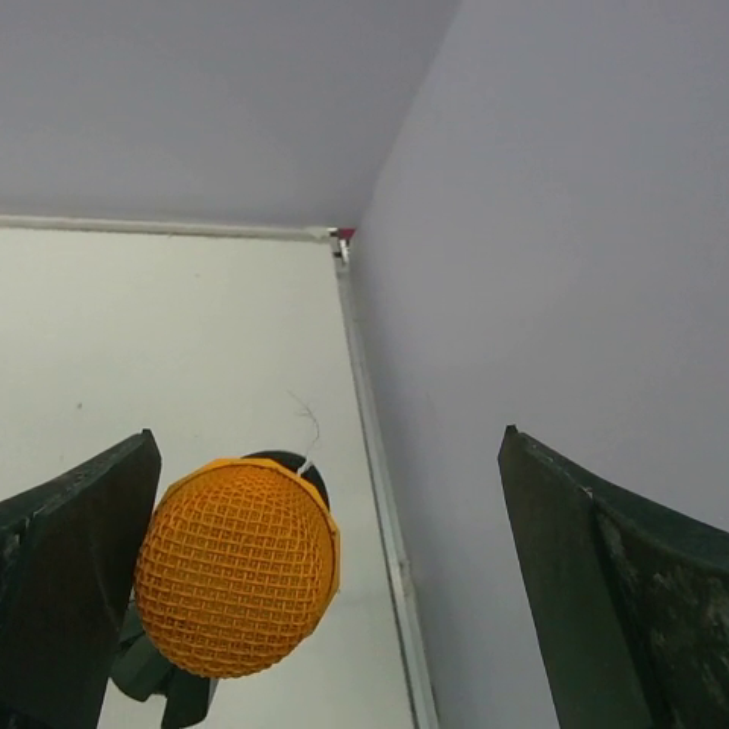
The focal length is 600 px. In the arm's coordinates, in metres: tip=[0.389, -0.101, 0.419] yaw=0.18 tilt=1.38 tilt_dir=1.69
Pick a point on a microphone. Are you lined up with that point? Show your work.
Microphone: pixel (239, 568)
Going straight down, the gripper lands at: (203, 619)
Error right in the picture ≈ -0.021 m, after correcting for the viewing angle (in raw pixels, the point is right of the landing spot)
Error up in the picture ≈ -0.033 m, after correcting for the viewing angle (in raw pixels, the point is above the landing spot)
Picture right, in the arm's axes = (cos(yaw), sin(yaw)) = (cos(0.18), sin(0.18)) = (0.984, 0.179)
Picture up, in the arm's axes = (-sin(yaw), cos(yaw)) = (-0.179, 0.984)
Move = error right × picture right + error up × picture up = -0.021 × (0.984, 0.179) + (-0.033) × (-0.179, 0.984) = (-0.015, -0.036) m
Target = tip + move = (0.389, -0.101) + (-0.015, -0.036) = (0.374, -0.137) m
Distance to move = √((-0.015)² + (-0.036)²) = 0.039 m
Lined up (within 0.02 m)? 0.039 ≥ 0.02, so no
